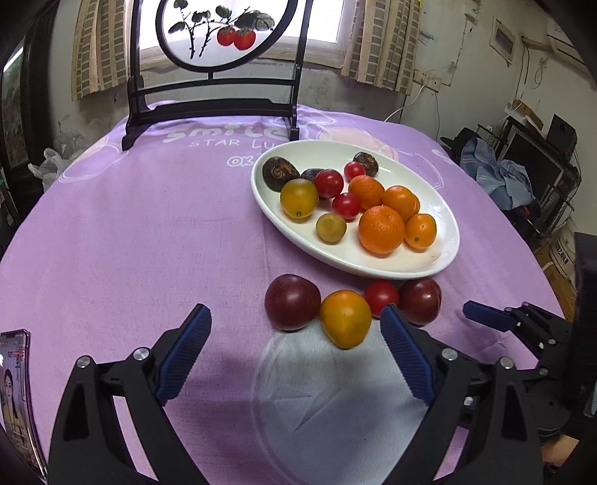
Judging from the image, how far is the spot at pixel <161, 363> from the spot at pixel <393, 153> in centimetres? Reply in plain English.
approx 47.0 centimetres
Is it the case that the spot at pixel <383, 182> lies farther from the camera than the spot at pixel <397, 378>? Reply YES or NO.
YES
Please verify whether the lens is less than 40 centimetres from the spot at pixel <301, 228>. Reply YES or NO.
YES
Checking: how far is the spot at pixel <161, 363> from my camera right now in centimetres? Reply in plain English.
That's 6.5 centimetres.
Where along the depth axis is the spot at pixel <393, 153>, counting from the camera in centimetres? Reply in plain English.
About 39.7 centimetres from the camera.
Quick one: depth of the spot at pixel <449, 246> in centimetres? Reply in plain English.
Roughly 21.2 centimetres.
